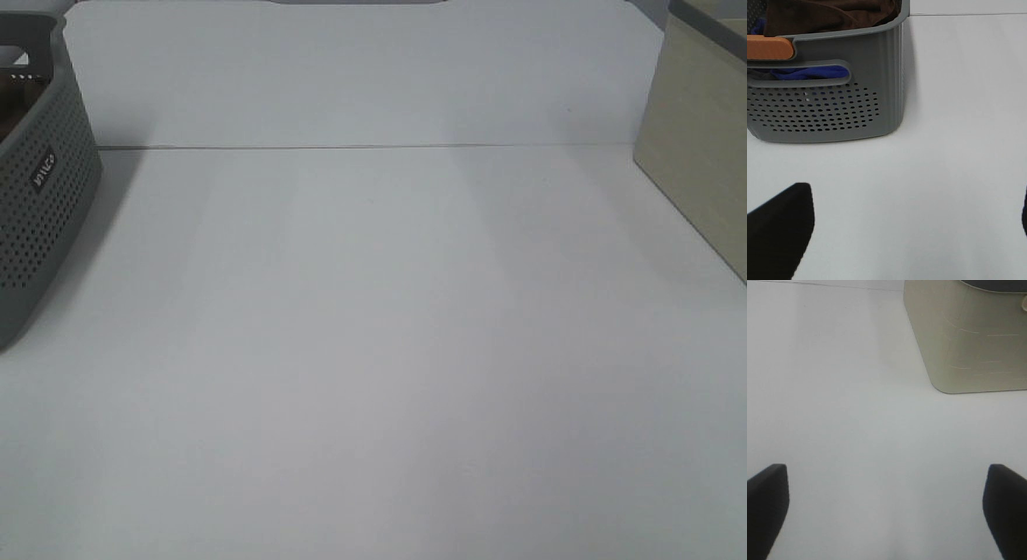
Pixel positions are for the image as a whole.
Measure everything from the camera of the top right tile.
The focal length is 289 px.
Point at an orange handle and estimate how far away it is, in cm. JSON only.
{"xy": [760, 48], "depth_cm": 29.2}
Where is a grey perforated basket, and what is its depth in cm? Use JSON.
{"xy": [820, 103], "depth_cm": 37.1}
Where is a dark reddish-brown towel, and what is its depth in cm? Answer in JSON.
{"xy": [831, 10], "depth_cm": 44.7}
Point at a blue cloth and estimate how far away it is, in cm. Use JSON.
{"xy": [807, 73], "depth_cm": 34.9}
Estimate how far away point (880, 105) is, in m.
0.398
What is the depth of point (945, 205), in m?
0.383
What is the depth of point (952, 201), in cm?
38.7
